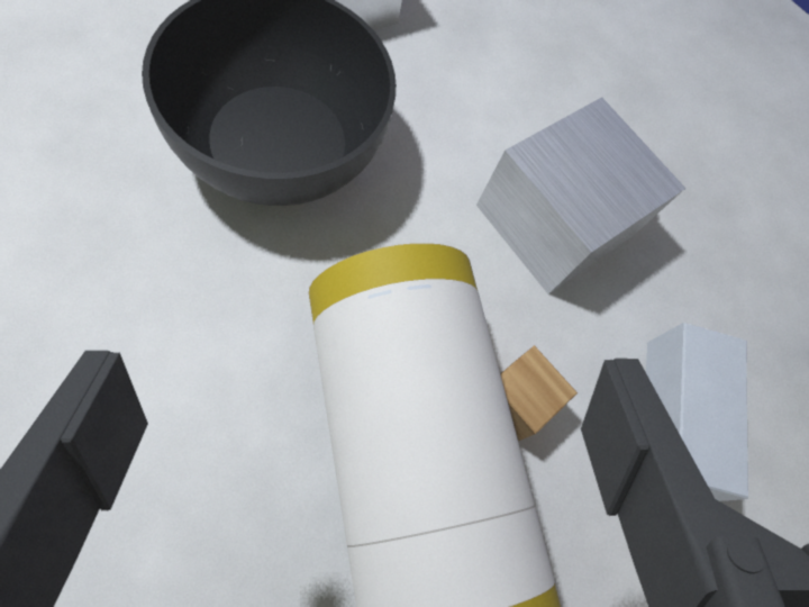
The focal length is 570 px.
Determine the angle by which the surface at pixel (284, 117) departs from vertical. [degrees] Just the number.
90
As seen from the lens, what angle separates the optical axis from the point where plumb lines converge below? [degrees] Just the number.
24
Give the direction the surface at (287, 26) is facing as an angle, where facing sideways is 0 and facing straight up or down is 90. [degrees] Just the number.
14
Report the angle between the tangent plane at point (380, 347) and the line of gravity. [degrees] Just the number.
63
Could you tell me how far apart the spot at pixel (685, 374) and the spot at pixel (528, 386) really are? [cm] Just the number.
7.2
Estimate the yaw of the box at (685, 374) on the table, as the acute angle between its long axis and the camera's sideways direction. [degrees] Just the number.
77
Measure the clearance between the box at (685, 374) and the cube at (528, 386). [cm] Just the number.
4.5
